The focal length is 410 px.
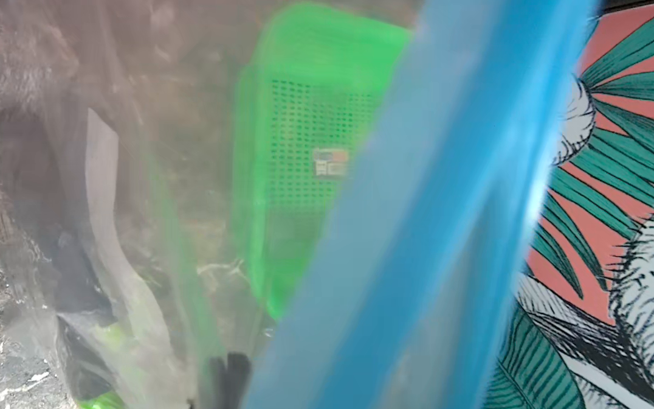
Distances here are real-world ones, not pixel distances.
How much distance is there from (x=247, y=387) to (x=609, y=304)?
0.691 m

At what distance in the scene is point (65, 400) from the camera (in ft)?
1.075

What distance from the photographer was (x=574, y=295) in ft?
2.266

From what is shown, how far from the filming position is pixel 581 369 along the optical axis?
67.9 cm

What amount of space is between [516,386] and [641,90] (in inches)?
16.72

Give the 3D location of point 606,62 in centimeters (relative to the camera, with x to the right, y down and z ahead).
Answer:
(38.8, -19.8, 68.3)

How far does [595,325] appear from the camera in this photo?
67.1 centimetres

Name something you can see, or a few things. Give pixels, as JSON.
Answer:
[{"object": "bag", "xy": [159, 108]}, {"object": "blue zipper", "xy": [443, 170]}]

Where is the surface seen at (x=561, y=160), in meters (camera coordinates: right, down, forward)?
(0.336, -0.069, 0.713)

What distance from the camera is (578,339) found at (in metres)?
0.683

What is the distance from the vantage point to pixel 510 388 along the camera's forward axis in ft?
2.417

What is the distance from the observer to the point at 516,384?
0.731 metres

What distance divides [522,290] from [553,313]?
0.045 meters

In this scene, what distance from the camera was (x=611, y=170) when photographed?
0.671 meters
